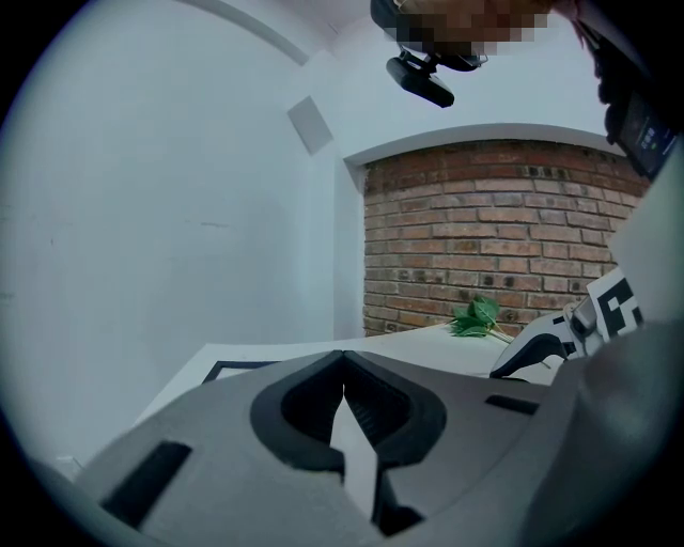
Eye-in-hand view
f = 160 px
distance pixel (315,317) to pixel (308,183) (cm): 58.7
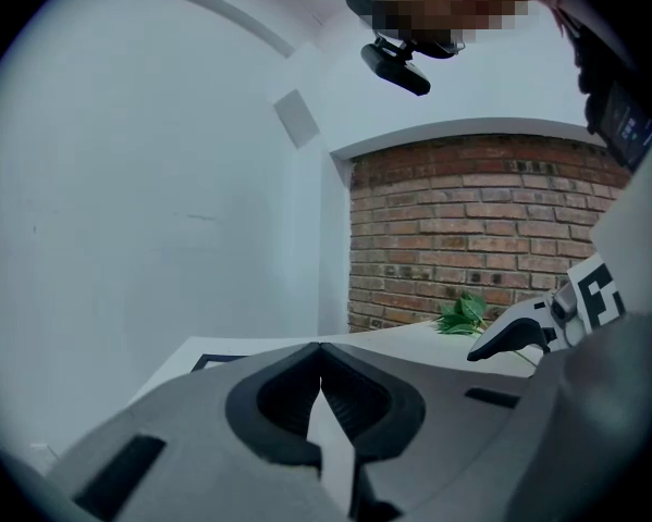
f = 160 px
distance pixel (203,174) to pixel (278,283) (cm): 45.6
